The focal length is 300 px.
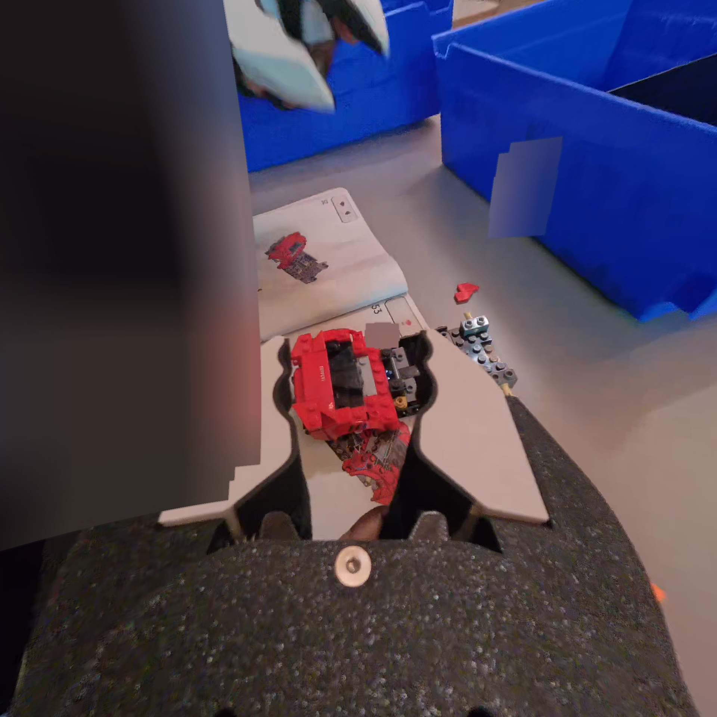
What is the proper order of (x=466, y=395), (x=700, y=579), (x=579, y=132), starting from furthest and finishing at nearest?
(x=579, y=132) → (x=700, y=579) → (x=466, y=395)

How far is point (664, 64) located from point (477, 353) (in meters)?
0.345

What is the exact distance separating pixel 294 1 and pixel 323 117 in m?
0.204

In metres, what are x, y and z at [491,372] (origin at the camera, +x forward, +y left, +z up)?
(0.183, -0.081, -0.009)

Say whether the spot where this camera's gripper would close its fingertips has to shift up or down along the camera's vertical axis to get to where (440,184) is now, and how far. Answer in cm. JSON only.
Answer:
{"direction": "up", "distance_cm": 17.6}

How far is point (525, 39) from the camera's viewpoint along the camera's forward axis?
28.1cm

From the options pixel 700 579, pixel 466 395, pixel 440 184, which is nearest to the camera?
pixel 466 395

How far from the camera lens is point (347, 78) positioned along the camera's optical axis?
334 millimetres

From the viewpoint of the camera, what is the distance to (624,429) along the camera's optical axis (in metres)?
0.165

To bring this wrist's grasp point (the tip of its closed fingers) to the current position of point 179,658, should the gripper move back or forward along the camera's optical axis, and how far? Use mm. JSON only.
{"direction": "back", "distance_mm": 103}

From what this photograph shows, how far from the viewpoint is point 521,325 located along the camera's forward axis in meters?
0.211

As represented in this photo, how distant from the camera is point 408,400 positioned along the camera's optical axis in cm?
18.2

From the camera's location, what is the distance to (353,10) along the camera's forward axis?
148 millimetres

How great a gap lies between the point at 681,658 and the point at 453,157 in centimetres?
37.7

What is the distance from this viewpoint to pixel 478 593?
1.83 inches

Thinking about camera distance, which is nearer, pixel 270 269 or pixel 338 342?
pixel 338 342

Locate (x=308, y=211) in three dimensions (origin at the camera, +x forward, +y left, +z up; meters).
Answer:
(0.330, 0.055, 0.162)

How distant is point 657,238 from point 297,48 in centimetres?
20.7

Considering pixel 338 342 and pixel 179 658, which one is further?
pixel 338 342

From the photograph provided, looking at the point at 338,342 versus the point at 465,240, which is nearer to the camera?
the point at 338,342

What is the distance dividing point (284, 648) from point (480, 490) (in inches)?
1.77

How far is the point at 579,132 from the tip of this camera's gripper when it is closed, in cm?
17.8

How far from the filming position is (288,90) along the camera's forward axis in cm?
15.6

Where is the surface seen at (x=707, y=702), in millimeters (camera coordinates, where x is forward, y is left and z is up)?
(110, -128, -126)

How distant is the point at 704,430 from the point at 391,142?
414 mm

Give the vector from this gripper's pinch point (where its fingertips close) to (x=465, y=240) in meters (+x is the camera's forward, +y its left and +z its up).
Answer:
(0.124, -0.096, 0.095)

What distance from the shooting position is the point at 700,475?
0.148 meters
